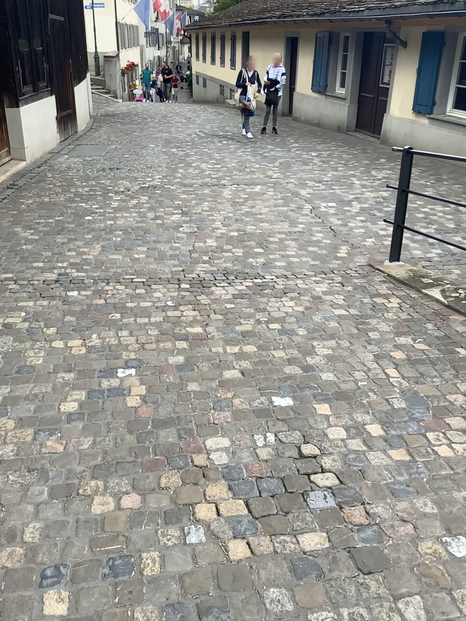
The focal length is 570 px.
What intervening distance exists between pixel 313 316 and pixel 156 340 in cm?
108

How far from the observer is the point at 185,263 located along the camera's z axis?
4842 millimetres

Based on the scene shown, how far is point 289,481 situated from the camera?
2.20 m

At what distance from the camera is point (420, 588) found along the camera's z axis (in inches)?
67.8

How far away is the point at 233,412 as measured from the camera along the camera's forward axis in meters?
2.68

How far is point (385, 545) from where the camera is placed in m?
1.87

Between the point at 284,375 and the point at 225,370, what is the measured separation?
0.32 metres

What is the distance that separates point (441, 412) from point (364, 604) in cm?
124

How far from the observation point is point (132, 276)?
14.7 ft

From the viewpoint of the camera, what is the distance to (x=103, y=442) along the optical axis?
7.94 ft

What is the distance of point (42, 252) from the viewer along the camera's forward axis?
495cm

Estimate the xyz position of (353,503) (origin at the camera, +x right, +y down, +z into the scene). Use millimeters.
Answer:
(440, 703, 2072)

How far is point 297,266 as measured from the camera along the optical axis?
16.0ft

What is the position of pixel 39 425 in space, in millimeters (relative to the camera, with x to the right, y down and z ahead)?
(-865, 516, 2528)

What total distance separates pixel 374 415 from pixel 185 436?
892mm

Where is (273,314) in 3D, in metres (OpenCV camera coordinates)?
(0.28, 0.02, 3.83)

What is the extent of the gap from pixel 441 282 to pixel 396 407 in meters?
2.14

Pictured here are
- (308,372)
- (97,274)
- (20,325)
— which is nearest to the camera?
(308,372)

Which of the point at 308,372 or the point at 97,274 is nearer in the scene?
the point at 308,372

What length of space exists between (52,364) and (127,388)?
50cm

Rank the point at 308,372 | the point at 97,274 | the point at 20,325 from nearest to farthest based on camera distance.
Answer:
the point at 308,372 < the point at 20,325 < the point at 97,274
